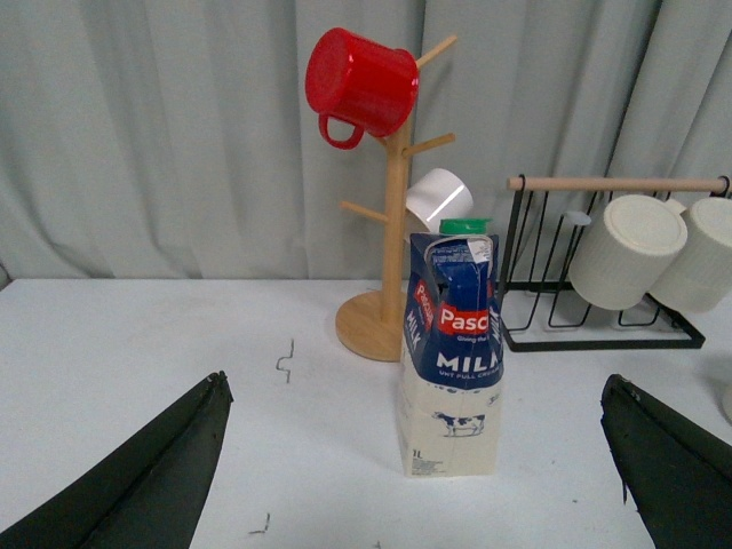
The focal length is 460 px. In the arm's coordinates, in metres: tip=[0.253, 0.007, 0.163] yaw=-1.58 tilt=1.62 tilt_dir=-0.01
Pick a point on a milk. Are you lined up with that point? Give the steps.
Milk: pixel (451, 356)
Where the gripper would land if lowered straight down: below the image
Error right in the image ~ 0.048 m
Error up in the image ~ 0.149 m
Image right, in the arm's axes = (cos(yaw), sin(yaw)) = (cos(-1.58), sin(-1.58)) = (-0.009, -1.000)
Image up, in the arm's axes = (-sin(yaw), cos(yaw)) = (1.000, -0.009)
Move = error right * image right + error up * image up = 0.048 * (-0.009, -1.000) + 0.149 * (1.000, -0.009) = (0.149, -0.049) m
Goal = tip + move = (0.253, 0.007) + (0.149, -0.049) = (0.402, -0.042) m
Distance to move = sqrt(0.149**2 + (-0.049)**2) = 0.157 m
Lined up (within 0.02 m)? 0.157 >= 0.02, so no
